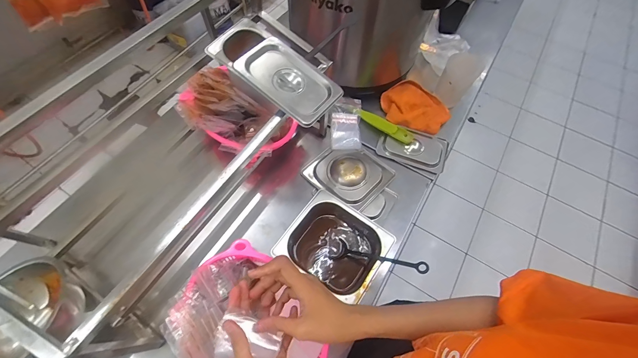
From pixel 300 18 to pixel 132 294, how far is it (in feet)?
2.262

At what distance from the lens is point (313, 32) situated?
0.673m

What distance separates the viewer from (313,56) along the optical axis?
51.3cm

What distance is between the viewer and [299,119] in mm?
440

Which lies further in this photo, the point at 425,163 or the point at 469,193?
the point at 469,193

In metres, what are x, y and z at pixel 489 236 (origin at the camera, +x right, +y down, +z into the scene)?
(0.961, 0.325, 1.536)

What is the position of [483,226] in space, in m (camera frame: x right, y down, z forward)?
(0.925, 0.265, 1.524)

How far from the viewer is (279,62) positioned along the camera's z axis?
48.2cm

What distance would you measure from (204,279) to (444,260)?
4.118 feet

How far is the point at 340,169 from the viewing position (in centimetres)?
65.7

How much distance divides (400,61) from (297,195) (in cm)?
46.5

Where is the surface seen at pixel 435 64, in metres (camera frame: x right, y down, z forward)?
(0.349, -0.344, 0.813)

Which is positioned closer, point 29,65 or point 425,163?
point 425,163

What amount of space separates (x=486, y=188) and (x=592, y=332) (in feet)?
4.713

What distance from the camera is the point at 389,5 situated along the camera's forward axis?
0.600 meters

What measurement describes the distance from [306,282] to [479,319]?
0.232 metres

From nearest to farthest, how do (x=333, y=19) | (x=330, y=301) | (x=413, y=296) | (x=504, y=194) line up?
(x=330, y=301) < (x=333, y=19) < (x=413, y=296) < (x=504, y=194)

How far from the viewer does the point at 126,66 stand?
1.851 m

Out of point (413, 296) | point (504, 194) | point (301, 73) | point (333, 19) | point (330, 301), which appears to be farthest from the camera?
point (504, 194)

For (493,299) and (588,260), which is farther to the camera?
(588,260)

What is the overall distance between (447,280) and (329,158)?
1079mm

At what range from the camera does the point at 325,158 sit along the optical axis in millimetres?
685

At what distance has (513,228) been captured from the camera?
1426 millimetres
